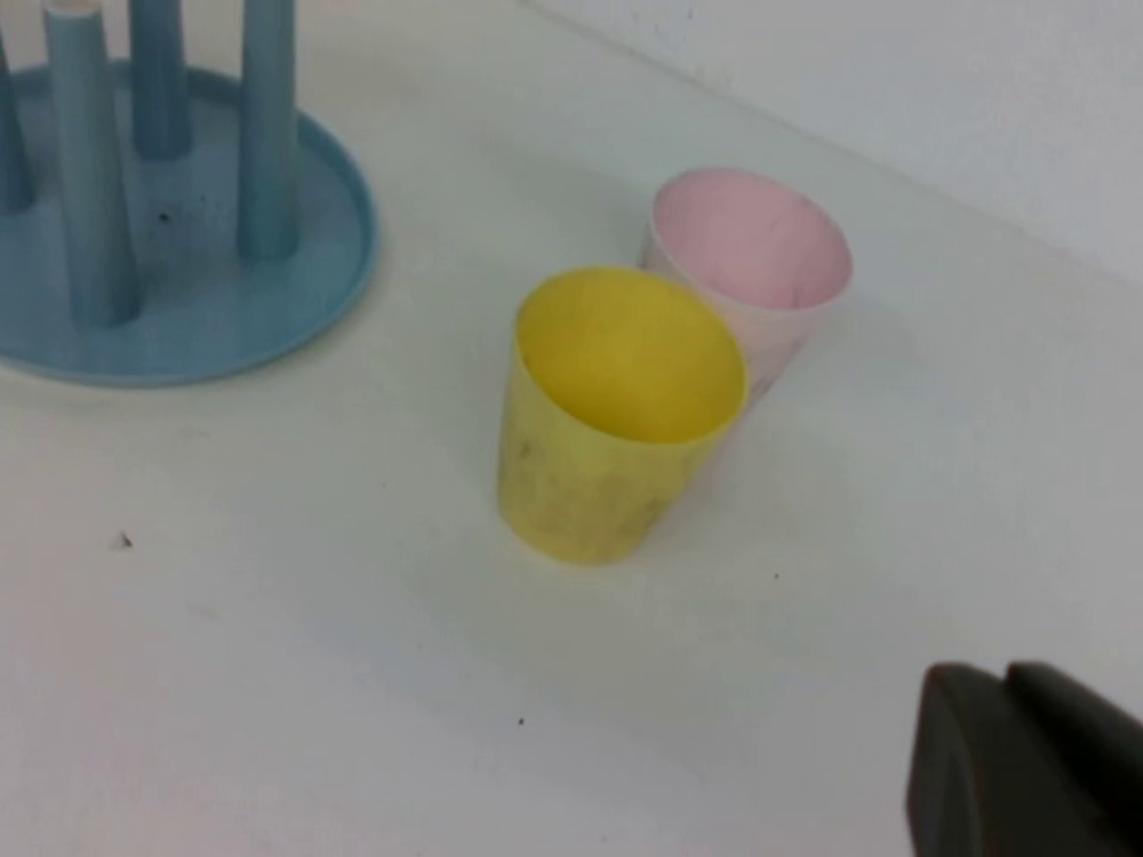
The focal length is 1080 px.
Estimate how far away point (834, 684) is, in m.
0.382
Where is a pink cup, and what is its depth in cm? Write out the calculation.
Location: (736, 236)
Edges: (679, 175), (812, 330)
Size in the image = sqrt((812 - 679)**2 + (330 - 175)**2) = 204 px
True size ~ 7.8 cm
Depth = focal length * true size / size in the image = 1080 * 7.8 / 204 = 41.3 cm
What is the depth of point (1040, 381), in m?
0.516
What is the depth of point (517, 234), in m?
0.491
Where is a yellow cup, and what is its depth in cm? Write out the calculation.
Location: (629, 379)
Edges: (606, 562), (641, 271)
Size in the image = sqrt((641 - 606)**2 + (562 - 271)**2) = 293 px
True size ~ 10.2 cm
Depth = focal length * true size / size in the image = 1080 * 10.2 / 293 = 37.6 cm
